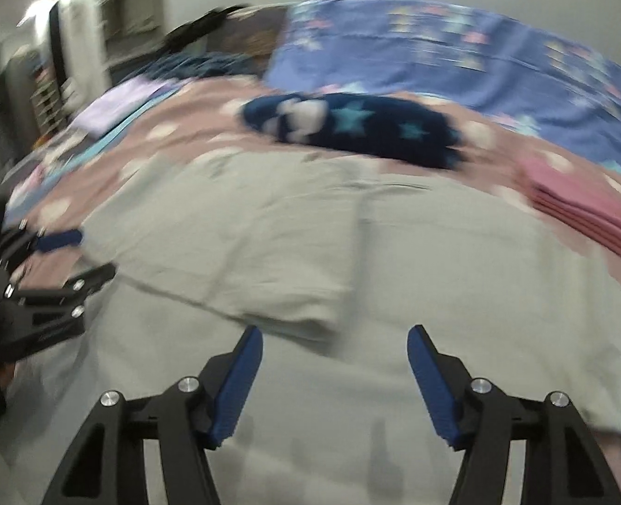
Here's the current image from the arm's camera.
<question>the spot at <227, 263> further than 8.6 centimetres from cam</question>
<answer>Yes</answer>
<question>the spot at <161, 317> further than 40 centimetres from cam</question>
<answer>No</answer>
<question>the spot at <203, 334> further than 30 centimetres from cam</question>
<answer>No</answer>
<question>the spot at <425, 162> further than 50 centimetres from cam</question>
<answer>No</answer>
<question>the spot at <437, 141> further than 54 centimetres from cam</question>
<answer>No</answer>
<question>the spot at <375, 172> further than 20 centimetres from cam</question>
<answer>Yes</answer>
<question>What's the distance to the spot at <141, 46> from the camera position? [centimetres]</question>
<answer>231 centimetres</answer>
